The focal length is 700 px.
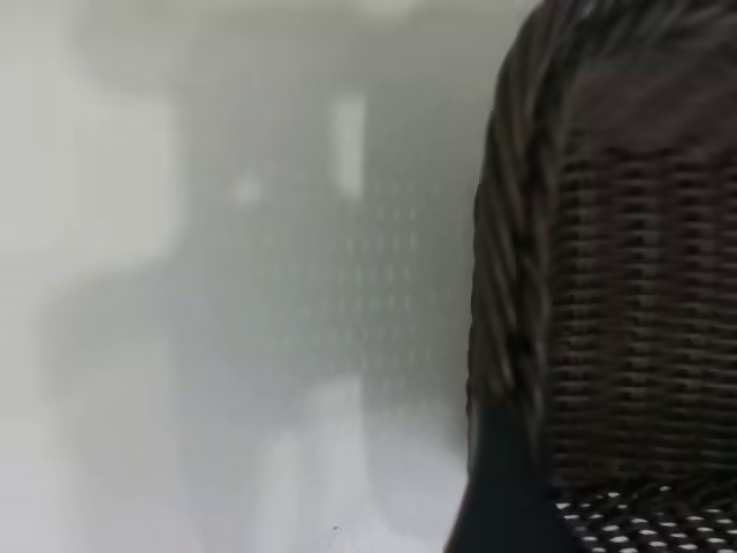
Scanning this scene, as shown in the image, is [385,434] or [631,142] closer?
[631,142]

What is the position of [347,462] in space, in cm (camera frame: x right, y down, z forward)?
(-1.1, 6.7, 26.5)

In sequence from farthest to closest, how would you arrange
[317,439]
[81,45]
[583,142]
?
[317,439] > [583,142] > [81,45]

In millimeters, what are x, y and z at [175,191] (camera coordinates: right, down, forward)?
(-65, -30, 231)

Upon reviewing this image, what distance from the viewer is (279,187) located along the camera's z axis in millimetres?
238

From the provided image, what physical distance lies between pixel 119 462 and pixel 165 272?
0.070m

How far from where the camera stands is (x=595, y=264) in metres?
0.252

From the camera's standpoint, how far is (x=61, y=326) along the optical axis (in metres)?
0.234

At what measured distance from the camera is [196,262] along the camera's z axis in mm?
238

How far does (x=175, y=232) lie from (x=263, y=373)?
0.058 metres

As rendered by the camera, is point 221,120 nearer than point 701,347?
Yes

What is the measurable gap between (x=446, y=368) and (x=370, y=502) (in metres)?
0.060

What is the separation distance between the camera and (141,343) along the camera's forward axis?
9.46 inches

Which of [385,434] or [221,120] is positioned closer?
[221,120]

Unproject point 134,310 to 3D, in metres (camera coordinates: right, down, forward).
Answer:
(-0.081, 0.009, 0.237)

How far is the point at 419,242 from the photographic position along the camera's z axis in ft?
0.826

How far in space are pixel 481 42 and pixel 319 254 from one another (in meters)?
0.091

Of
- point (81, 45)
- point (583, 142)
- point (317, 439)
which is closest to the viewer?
point (81, 45)

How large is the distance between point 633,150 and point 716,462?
168 mm

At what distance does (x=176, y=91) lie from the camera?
22.4 cm

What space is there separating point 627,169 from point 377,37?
0.317 feet

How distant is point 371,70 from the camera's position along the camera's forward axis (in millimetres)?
235

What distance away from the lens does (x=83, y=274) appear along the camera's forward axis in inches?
9.11
